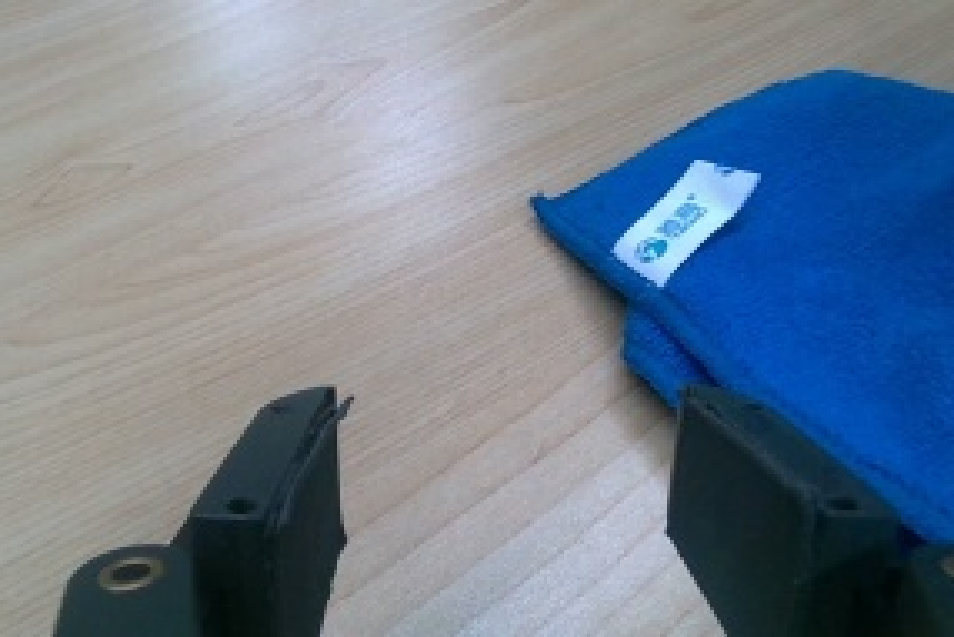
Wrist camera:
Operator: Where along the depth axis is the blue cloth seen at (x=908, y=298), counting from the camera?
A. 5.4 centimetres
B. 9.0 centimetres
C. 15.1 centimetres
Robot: C. 15.1 centimetres
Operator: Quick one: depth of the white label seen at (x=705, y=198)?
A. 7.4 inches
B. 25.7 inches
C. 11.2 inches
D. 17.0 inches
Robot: A. 7.4 inches
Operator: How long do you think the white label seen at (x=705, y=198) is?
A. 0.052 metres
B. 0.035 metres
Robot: B. 0.035 metres
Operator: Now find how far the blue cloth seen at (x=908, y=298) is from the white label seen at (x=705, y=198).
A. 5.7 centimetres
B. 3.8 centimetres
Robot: A. 5.7 centimetres
